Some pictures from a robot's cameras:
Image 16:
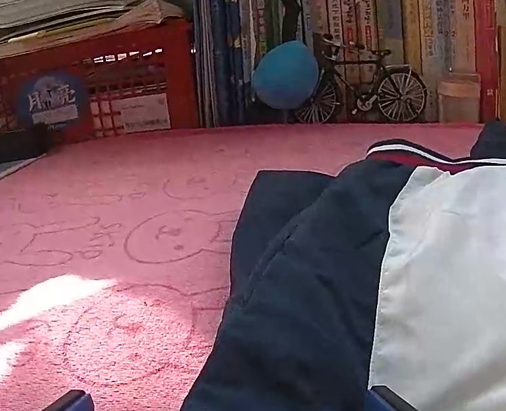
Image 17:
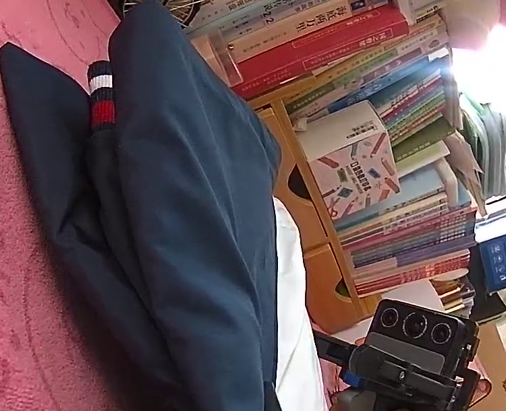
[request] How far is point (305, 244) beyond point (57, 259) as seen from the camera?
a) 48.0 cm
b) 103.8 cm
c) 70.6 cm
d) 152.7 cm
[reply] a
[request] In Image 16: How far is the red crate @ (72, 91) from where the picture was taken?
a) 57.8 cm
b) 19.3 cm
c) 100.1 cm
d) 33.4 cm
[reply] a
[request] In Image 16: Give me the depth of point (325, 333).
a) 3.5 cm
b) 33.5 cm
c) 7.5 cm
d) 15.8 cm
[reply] d
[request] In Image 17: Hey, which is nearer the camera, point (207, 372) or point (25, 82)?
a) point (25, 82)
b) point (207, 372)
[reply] b
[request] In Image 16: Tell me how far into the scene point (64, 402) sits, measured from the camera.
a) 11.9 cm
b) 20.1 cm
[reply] a
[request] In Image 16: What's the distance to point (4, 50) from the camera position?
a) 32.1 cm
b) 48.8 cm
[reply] b
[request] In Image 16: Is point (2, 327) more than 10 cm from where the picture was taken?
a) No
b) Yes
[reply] b
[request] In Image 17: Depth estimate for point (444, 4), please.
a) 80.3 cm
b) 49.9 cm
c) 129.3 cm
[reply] b
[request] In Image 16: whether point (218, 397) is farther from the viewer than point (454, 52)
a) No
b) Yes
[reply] a
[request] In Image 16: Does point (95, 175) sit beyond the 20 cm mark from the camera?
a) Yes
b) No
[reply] a
